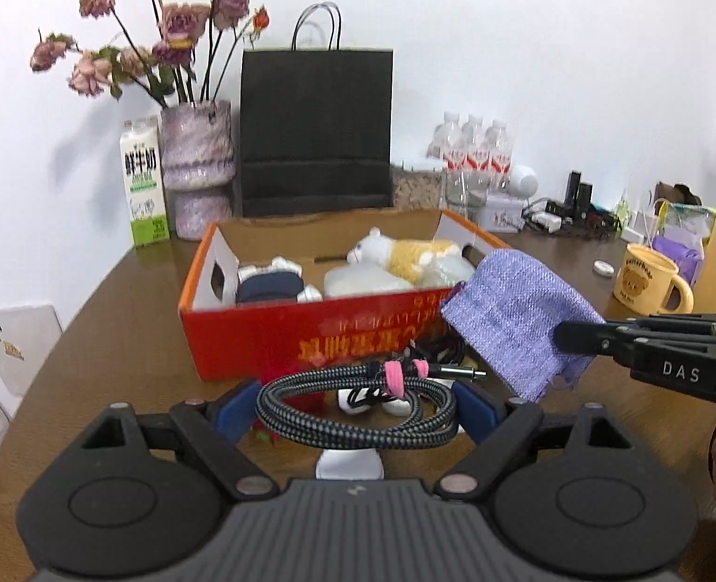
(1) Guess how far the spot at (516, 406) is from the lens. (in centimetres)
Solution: 9.9 centimeters
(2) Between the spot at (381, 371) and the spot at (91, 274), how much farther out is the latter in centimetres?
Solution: 49.2 centimeters
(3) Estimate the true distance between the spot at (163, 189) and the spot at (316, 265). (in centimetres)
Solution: 33.5 centimeters
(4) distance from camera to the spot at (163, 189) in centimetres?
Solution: 53.7 centimeters
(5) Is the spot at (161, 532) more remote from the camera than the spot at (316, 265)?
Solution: nope
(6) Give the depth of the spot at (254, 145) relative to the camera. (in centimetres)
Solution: 52.2 centimeters
